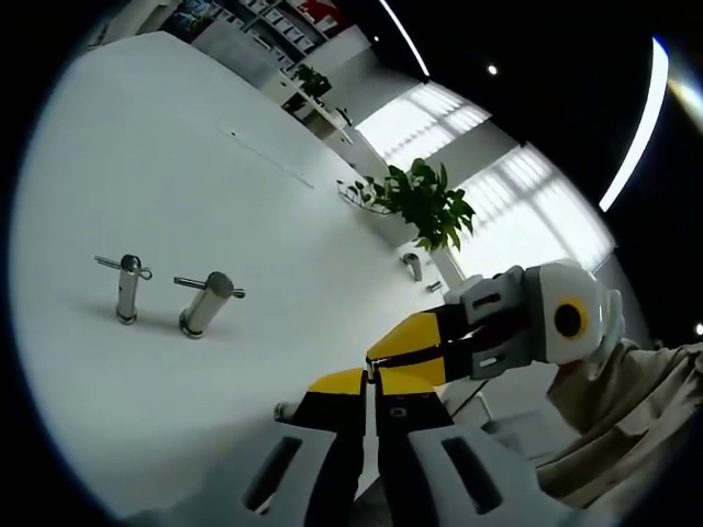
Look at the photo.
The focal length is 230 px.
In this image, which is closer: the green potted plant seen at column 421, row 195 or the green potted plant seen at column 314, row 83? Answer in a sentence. Depth-wise, of the green potted plant seen at column 421, row 195 and the green potted plant seen at column 314, row 83, the nearer is the green potted plant seen at column 421, row 195.
